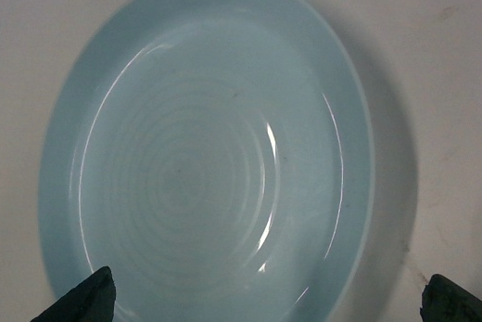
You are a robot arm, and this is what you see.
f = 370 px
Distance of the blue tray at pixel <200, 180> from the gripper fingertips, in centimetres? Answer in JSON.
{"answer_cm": 8.0}
